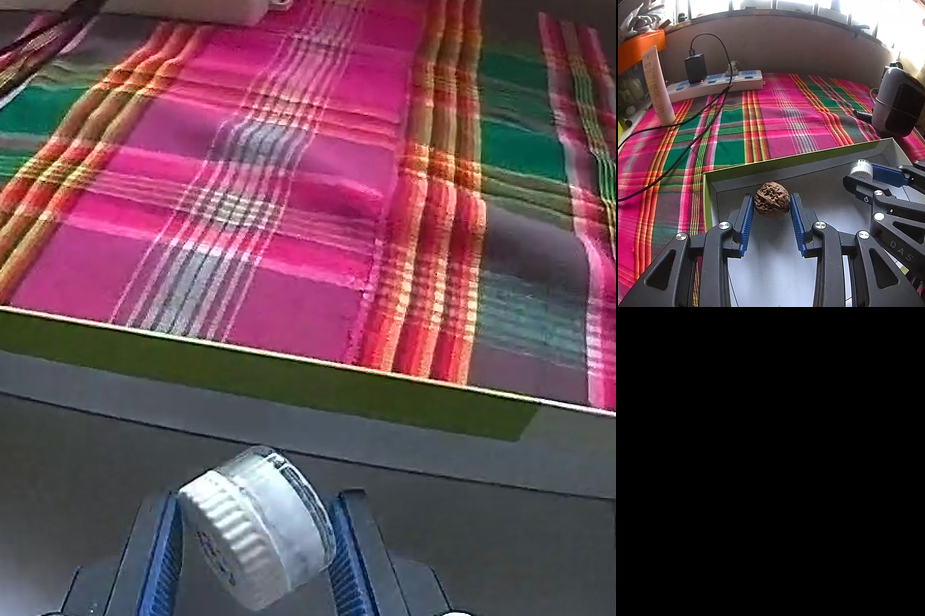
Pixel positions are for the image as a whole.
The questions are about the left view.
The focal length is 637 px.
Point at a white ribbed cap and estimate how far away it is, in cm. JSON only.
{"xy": [257, 539], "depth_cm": 10.1}
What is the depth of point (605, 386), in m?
0.162
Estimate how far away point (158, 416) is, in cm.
14.7
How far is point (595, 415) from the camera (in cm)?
11.2
